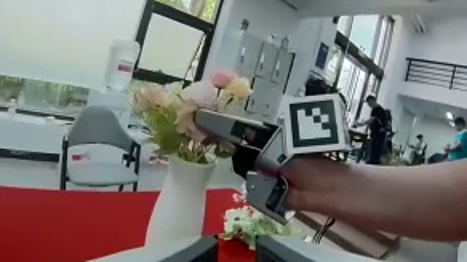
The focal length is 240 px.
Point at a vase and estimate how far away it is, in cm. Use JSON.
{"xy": [176, 221], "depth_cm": 35.1}
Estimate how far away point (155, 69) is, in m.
2.95
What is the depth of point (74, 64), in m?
2.35
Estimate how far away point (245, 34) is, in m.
2.66
